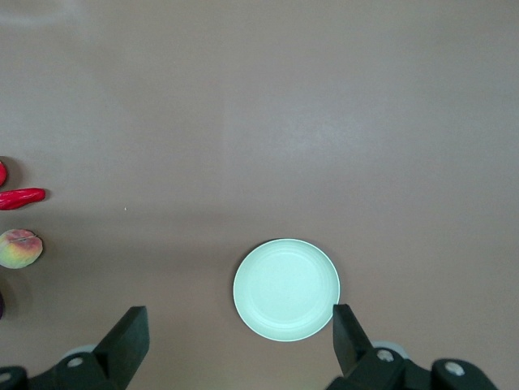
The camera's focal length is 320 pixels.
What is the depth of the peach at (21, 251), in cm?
64.8
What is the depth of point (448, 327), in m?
0.684
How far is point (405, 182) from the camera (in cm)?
65.2
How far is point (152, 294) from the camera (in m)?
0.678
